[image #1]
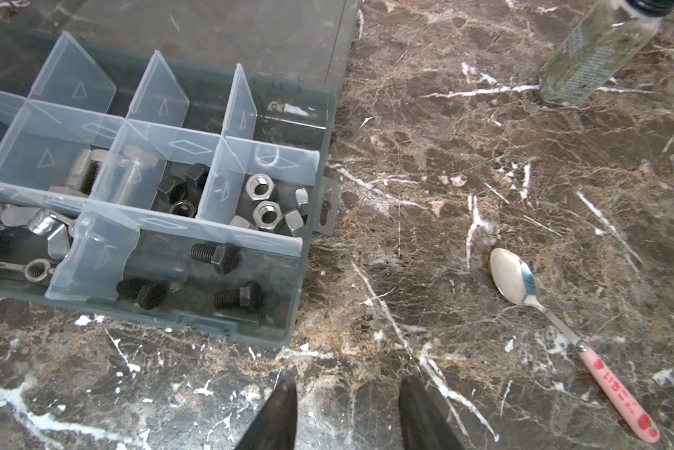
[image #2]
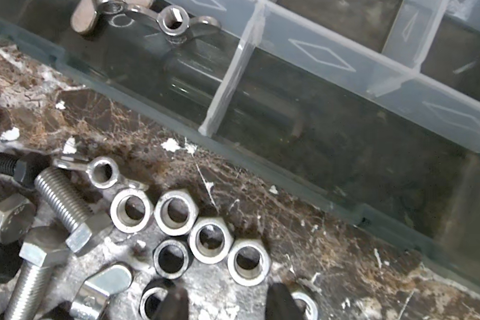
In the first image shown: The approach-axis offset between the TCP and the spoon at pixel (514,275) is 5.2 inches.
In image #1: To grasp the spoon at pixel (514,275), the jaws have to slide right.
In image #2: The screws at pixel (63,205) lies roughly 4.9 inches from the fingertips.
